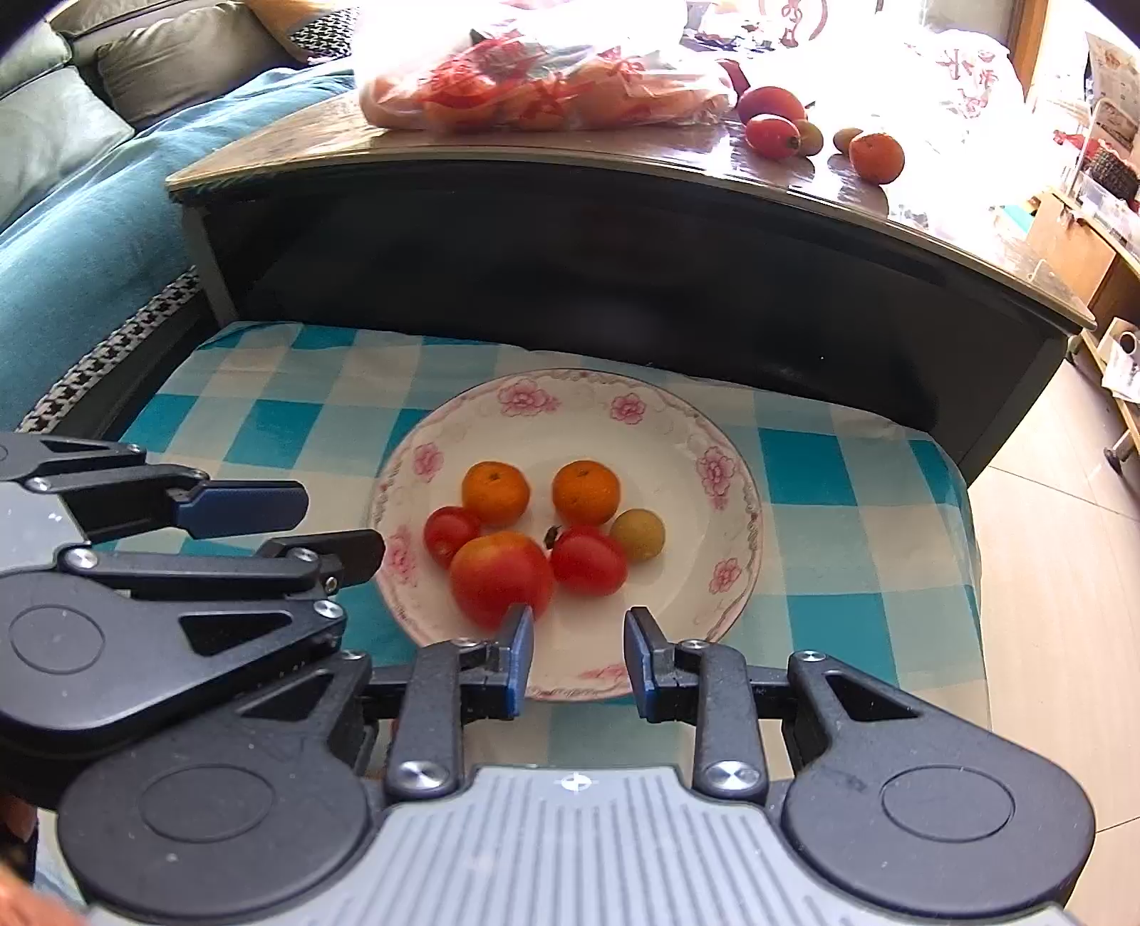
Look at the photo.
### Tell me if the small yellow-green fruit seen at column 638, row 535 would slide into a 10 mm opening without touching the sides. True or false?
False.

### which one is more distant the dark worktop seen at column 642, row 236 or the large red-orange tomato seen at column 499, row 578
It would be the dark worktop.

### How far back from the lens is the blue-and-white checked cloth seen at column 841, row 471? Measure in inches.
Maybe 11.5 in.

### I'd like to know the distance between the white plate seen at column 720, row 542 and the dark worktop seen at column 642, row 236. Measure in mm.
That's roughly 168 mm.

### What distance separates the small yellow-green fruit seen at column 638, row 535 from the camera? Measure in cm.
Depth: 23.7 cm.

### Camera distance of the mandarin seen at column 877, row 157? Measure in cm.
It's about 23.0 cm away.

